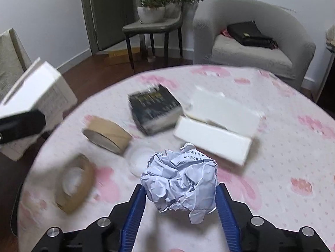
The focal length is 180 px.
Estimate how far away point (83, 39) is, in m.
1.790
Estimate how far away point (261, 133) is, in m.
0.211
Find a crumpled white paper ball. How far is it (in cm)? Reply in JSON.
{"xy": [181, 180], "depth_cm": 11.2}
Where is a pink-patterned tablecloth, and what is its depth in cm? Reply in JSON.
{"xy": [311, 178], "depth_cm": 16.3}
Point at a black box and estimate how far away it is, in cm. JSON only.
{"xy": [154, 112], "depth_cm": 20.7}
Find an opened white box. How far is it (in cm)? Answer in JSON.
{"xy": [221, 128], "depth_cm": 17.1}
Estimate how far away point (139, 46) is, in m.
1.682
